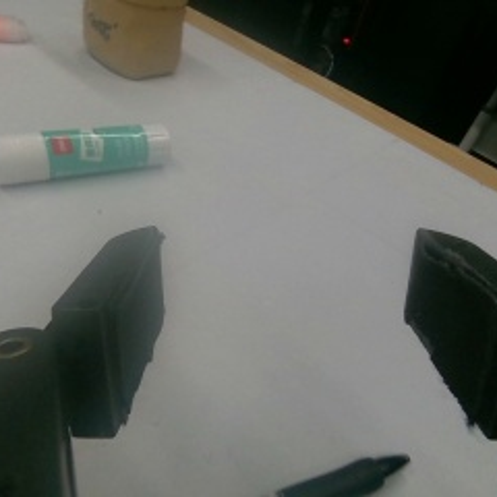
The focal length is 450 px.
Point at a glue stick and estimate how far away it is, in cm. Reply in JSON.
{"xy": [44, 156], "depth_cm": 23.2}
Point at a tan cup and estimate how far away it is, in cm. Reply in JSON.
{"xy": [133, 27], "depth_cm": 34.0}
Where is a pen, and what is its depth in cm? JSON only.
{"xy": [371, 471], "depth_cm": 15.7}
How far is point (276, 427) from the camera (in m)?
0.172
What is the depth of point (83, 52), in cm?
38.3
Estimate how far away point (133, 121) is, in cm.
31.7
